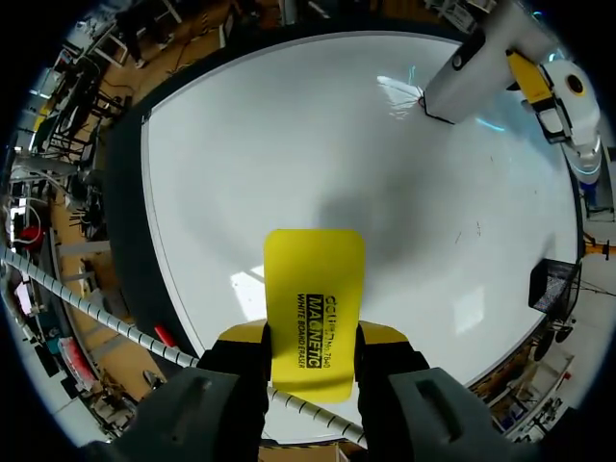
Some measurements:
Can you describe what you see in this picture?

A gripper holds a yellow magnetic whiteboard eraser over a large white surface, with a robot arm at the upper right and a cluttered workspace around it.

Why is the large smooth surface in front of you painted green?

It isn't green; it's white.

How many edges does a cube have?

12 edges

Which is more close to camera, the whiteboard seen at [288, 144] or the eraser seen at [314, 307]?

The eraser.

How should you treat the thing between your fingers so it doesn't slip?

Keep a firm, even grip on its sides.

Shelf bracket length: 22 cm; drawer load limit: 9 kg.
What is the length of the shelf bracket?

22 cm

